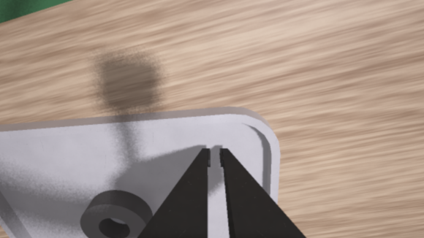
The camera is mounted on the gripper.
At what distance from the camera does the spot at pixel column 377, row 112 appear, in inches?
7.1 inches.
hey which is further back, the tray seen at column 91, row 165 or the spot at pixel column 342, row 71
The tray seen at column 91, row 165.
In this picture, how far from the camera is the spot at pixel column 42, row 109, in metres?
0.183 metres.
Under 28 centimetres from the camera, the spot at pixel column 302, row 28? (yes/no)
Yes.
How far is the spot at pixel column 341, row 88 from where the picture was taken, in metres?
0.172 metres.
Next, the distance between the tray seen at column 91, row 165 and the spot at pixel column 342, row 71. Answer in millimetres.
235 millimetres.
